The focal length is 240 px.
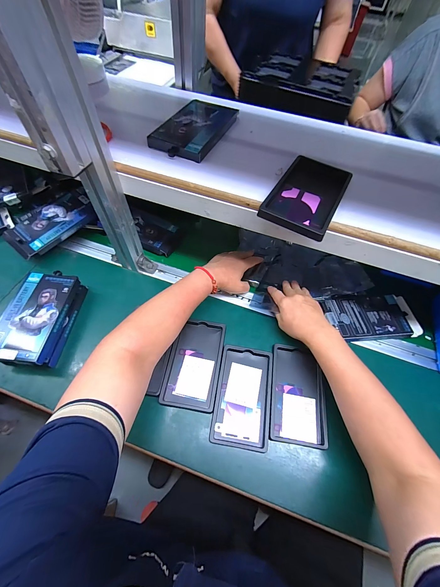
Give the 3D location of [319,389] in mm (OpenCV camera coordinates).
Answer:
(177, 170, 431)

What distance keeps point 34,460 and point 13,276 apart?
46.6cm

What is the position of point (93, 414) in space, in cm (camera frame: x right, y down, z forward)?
(-12.7, 12.1, 24.3)

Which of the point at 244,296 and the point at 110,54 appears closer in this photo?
the point at 244,296

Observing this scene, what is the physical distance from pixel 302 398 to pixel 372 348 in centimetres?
20.2

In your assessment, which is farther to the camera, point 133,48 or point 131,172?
point 133,48

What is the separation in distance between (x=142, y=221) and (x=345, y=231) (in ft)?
1.487

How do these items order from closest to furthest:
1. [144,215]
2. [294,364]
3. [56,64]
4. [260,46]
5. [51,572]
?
[51,572] → [56,64] → [294,364] → [144,215] → [260,46]

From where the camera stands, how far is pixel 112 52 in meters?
1.241

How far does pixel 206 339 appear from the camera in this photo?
0.477m

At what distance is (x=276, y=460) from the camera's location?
38.0cm

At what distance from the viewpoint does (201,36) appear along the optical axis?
501 millimetres

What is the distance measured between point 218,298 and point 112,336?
251 mm

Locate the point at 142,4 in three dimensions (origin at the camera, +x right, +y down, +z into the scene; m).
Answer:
(-0.385, -1.436, 1.205)

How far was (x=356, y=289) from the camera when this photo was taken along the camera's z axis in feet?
1.745

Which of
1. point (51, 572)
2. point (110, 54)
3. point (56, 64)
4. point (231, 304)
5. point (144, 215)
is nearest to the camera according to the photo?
point (51, 572)

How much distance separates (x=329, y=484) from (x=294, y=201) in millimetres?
427

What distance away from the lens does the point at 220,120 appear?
44.4 cm

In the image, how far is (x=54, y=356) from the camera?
1.410 ft

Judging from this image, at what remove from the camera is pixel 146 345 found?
13.16 inches

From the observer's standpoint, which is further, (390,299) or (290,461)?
(390,299)

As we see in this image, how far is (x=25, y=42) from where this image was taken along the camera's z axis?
22.5 cm

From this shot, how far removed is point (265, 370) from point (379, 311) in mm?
280
